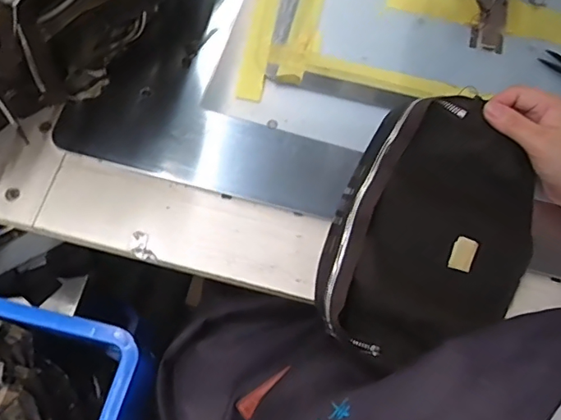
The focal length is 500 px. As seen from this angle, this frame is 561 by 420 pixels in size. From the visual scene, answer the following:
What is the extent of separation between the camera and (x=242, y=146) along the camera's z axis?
1.482 ft

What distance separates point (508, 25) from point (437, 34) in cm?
7.4

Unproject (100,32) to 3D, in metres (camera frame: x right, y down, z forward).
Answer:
(-0.151, -0.149, 0.425)

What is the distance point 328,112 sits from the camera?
470 mm

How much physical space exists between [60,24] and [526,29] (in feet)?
1.511

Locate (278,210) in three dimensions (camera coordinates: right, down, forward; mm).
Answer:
(-2, 0, 437)

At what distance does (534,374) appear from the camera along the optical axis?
28.4cm

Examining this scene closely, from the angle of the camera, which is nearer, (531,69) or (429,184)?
(429,184)

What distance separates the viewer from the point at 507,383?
11.28 inches

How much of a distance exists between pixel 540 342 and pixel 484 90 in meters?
0.338

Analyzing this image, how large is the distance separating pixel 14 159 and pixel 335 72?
0.975 ft

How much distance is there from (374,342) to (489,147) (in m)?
0.189

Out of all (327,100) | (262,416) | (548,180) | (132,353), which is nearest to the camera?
(262,416)

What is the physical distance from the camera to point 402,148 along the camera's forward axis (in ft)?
1.423

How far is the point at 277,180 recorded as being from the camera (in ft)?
1.460

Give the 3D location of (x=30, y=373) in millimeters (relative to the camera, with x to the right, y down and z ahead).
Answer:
(-277, 182, 564)

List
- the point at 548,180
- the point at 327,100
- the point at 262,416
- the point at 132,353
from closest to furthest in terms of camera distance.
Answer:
the point at 262,416, the point at 548,180, the point at 327,100, the point at 132,353

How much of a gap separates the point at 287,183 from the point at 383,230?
9.3cm

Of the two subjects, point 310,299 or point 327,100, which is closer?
point 310,299

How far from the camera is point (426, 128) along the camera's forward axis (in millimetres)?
427

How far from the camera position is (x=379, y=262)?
409 mm

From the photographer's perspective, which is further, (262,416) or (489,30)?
(489,30)

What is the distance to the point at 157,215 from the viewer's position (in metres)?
0.434
